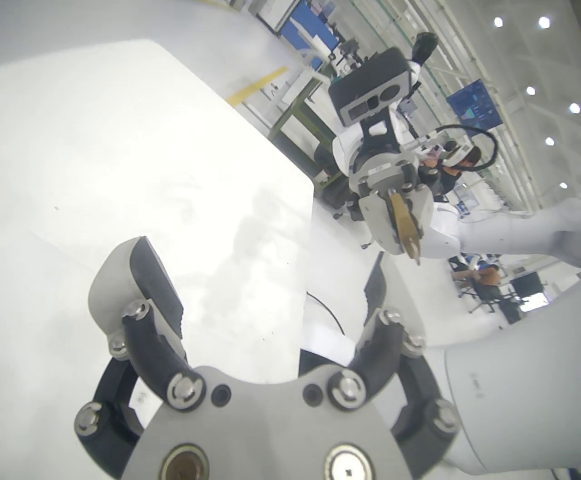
- The spot at pixel x=407, y=267 or the spot at pixel x=106, y=297: which one is nearer the camera?
= spot at pixel x=106, y=297
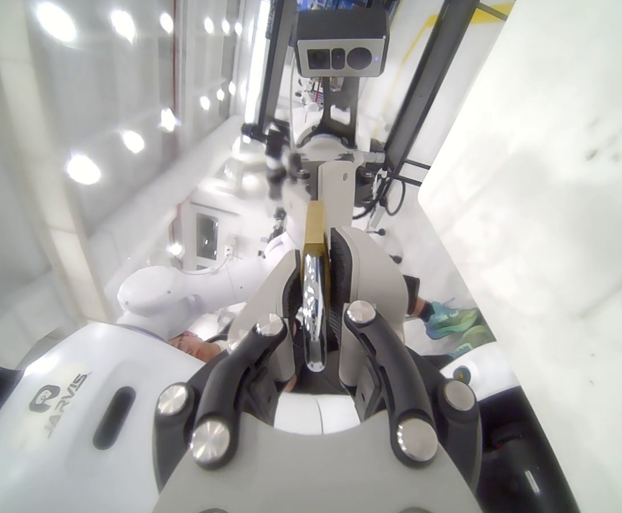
- The spot at pixel x=213, y=123 or the spot at pixel x=471, y=5: which one is nearer the camera?
= spot at pixel x=471, y=5
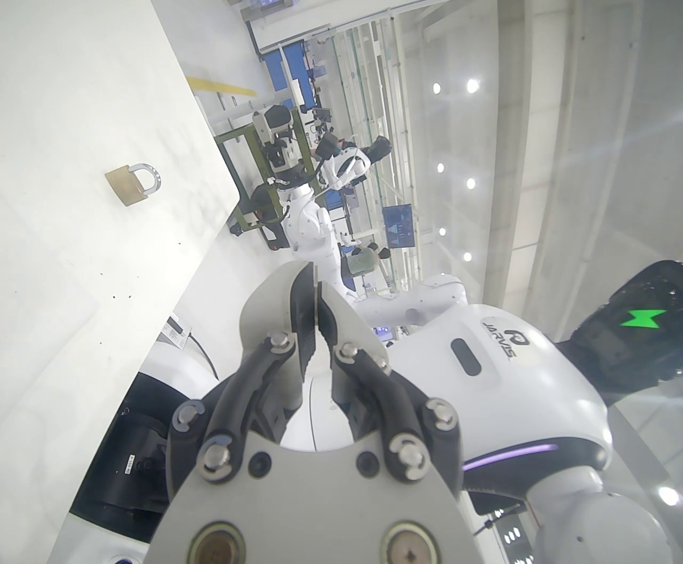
- The spot at pixel x=507, y=224 or the spot at pixel x=510, y=375: which one is nearer the camera?
= spot at pixel x=510, y=375
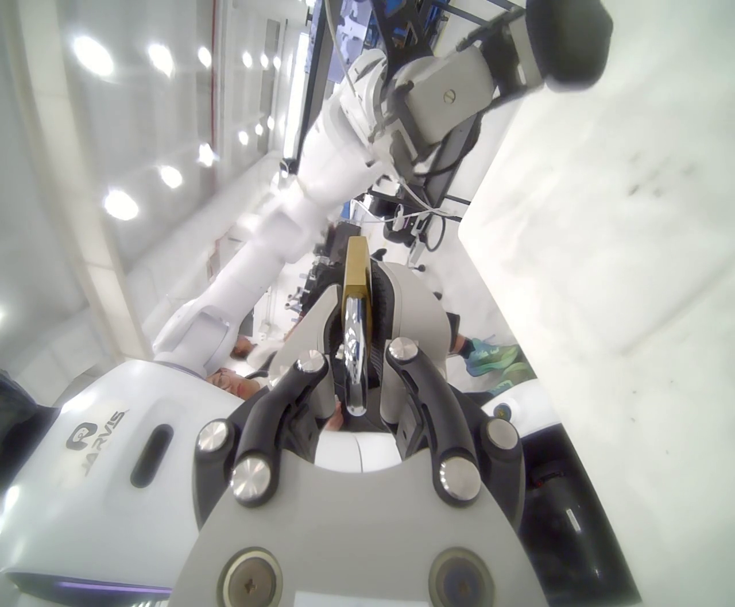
- The spot at pixel x=479, y=430 or the spot at pixel x=91, y=275: which one is nearer the camera?
= spot at pixel x=479, y=430
